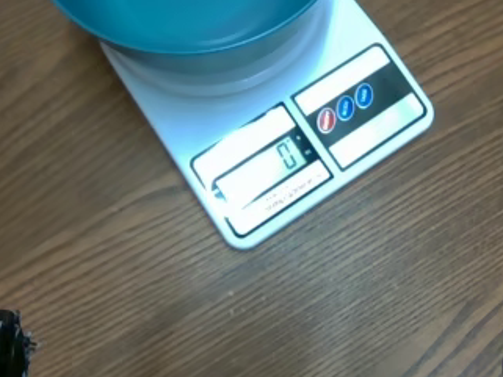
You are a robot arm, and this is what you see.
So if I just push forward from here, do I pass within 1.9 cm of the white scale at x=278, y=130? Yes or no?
No
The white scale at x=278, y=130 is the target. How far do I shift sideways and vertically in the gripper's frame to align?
Right by 0.1 in and down by 1.8 in
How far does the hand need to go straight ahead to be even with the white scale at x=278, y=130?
Roughly 8.4 in
